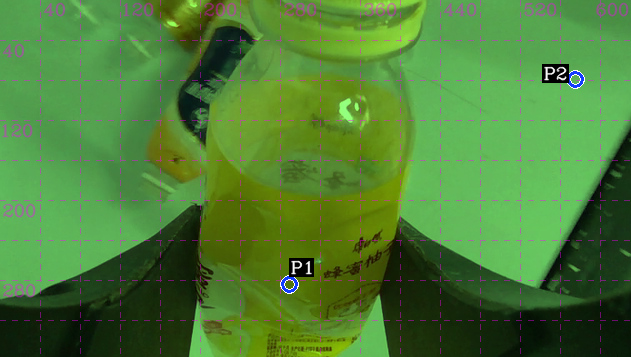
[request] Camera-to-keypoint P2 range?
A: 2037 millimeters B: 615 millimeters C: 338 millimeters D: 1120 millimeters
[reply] C
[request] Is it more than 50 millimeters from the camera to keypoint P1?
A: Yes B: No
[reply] A
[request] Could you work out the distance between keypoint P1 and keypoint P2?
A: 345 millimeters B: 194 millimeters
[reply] A
